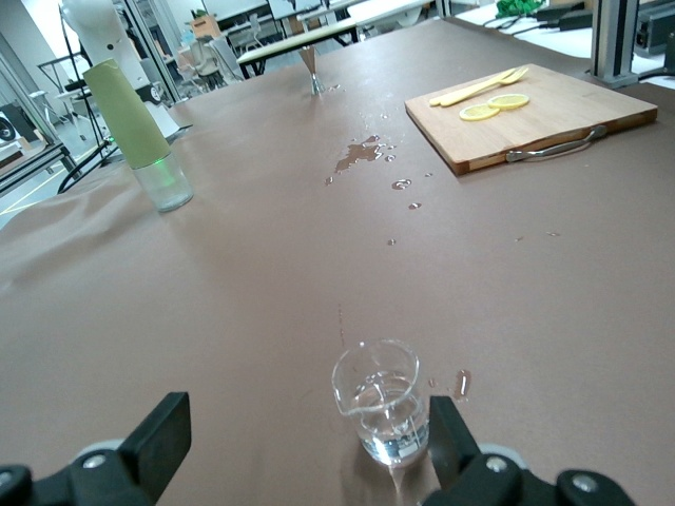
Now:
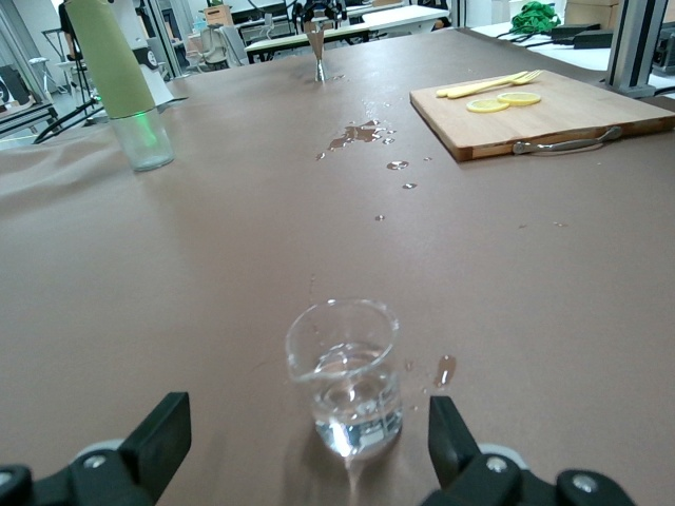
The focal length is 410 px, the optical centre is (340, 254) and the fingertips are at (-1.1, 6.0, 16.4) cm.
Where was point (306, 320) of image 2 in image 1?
[345, 363]
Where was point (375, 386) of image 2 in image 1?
[406, 405]
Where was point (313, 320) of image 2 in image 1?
[351, 362]
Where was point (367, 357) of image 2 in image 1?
[396, 381]
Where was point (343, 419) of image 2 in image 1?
[383, 437]
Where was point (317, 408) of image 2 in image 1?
[362, 429]
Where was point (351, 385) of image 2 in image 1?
[387, 410]
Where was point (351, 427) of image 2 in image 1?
[390, 442]
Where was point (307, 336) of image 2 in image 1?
[347, 376]
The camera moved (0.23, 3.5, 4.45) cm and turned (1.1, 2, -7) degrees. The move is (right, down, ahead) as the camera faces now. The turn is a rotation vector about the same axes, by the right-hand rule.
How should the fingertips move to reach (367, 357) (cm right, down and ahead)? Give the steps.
Same point in image 1: (396, 381)
Lens distortion: small
Corrected for the turn = (396, 381) rotated by (-1.1, -2, 7) degrees = (365, 394)
Disparity in y = 394 - 357 = 37 px
Pixels from centre = 394 - 254 = 140 px
Depth = (focal length * move down - pixels from centre * move ahead) / disparity = (410 * 3.5 - 140 * 4.45) / 37 = (1435 - 623) / 37 = 812 / 37 = 21.9 cm
Right of the camera = (x - centre x) * depth / focal length = (367 - 340) * 21.9 / 410 = 1.4 cm
Down from the camera = (y - centre y) * depth / focal length = (357 - 254) * 21.9 / 410 = 5.5 cm
From the fingertips = (right, down, depth) - fingertips = (1.4, 5.5, 21.9) - (-1.1, 6.0, 16.4) = (2.5, -0.5, 5.5) cm
Would the fingertips close on that exact spot? no
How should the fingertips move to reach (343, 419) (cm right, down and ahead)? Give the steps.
Same point in image 1: (383, 437)
Lens distortion: small, but there's too little parallax to triangulate reliably
Estimated depth: about 17.5 cm
Right of the camera = (x - centre x) * depth / focal length = (343 - 340) * 17.5 / 410 = 0.1 cm
Down from the camera = (y - centre y) * depth / focal length = (419 - 254) * 17.5 / 410 = 7.0 cm
From the fingertips = (right, down, depth) - fingertips = (0.1, 7.0, 17.5) - (-1.1, 6.0, 16.4) = (1.2, 1.0, 1.1) cm
Would the fingertips close on that exact spot? maybe
